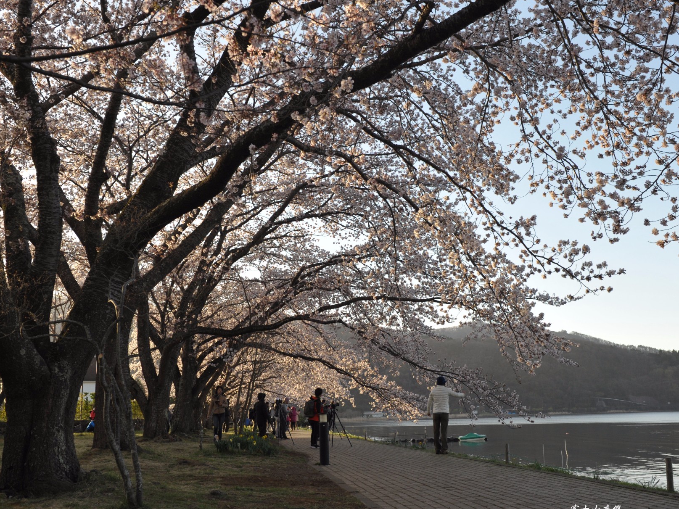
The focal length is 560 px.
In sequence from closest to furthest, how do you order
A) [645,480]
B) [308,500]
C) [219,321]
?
1. [308,500]
2. [645,480]
3. [219,321]

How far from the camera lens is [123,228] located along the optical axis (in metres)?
7.14

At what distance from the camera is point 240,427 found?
81.1 feet

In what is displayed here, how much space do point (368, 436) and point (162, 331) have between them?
27464 mm

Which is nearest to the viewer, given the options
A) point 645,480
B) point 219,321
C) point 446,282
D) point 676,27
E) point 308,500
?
point 676,27

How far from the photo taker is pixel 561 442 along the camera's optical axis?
39689mm

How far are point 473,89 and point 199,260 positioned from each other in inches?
421

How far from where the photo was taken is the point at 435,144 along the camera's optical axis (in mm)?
9159

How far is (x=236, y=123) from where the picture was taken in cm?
734

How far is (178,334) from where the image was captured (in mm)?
14131

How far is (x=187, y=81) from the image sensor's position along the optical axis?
8.19m

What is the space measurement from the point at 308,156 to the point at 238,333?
5.46 meters

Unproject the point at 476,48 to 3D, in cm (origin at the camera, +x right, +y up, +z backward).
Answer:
(163, 244, -668)

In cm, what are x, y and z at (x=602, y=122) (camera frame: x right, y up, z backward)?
(305, 153, -649)

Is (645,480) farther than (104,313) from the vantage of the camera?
Yes

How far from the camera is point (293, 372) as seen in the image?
36.3m

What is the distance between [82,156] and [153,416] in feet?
27.3

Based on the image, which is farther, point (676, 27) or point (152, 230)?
point (152, 230)

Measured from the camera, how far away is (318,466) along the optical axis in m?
11.7

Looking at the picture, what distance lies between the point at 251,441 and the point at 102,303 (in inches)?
300

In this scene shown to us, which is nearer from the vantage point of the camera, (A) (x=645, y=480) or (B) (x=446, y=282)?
(B) (x=446, y=282)

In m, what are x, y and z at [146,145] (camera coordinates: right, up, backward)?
(-5.10, 2.87, -14.92)

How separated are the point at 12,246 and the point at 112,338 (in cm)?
448
